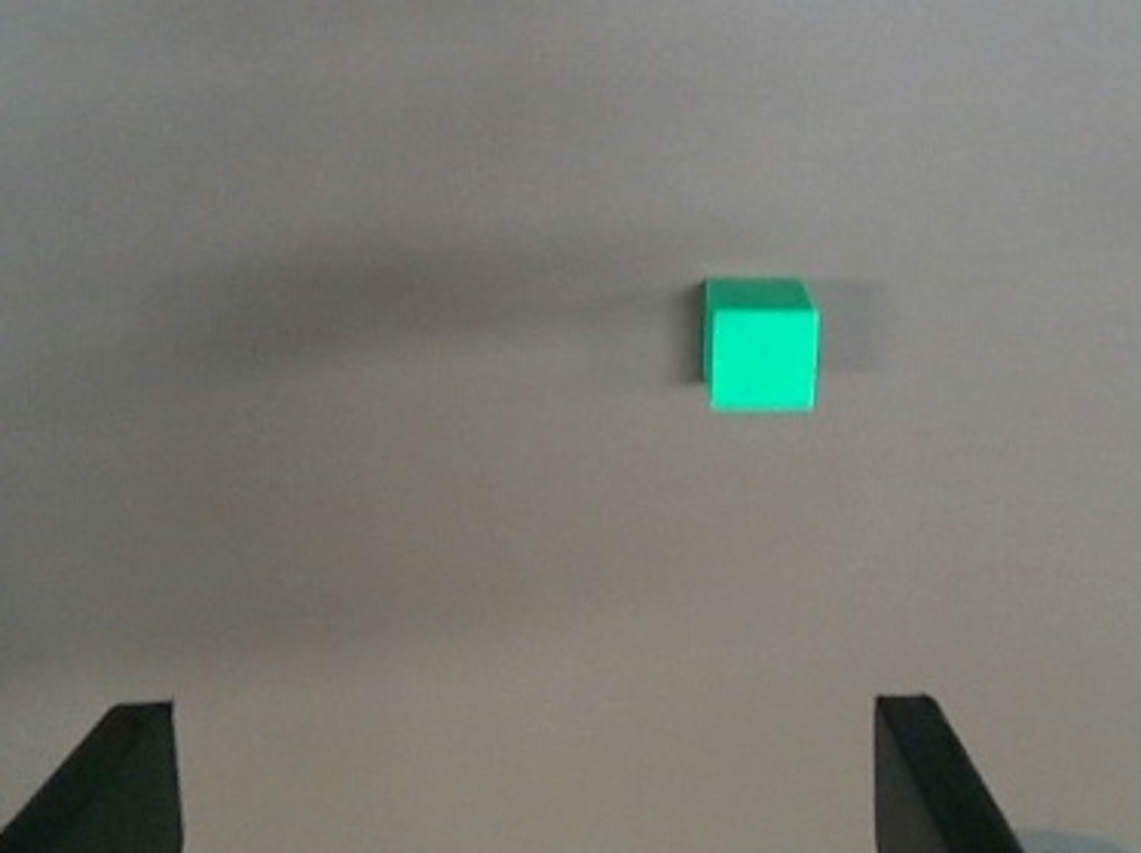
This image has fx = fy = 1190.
The real width of the green cube is roughly 38 mm.
The camera sees the green cube at a depth of 397 mm.
